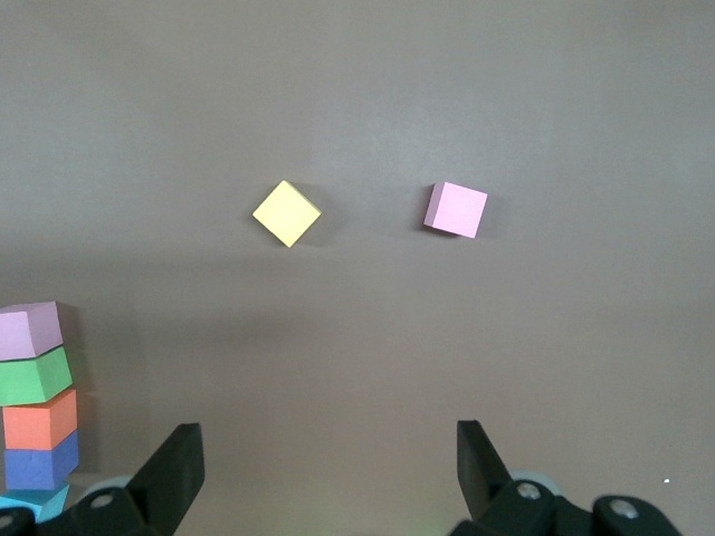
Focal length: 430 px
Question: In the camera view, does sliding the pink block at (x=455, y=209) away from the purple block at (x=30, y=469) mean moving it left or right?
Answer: right

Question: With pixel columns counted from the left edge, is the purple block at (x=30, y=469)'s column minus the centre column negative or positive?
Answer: negative

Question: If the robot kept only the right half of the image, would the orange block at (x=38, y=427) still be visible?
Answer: no

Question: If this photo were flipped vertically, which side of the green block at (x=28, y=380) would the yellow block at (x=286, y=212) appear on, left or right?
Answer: right

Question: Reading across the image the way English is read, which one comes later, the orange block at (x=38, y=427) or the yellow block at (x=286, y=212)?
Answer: the yellow block

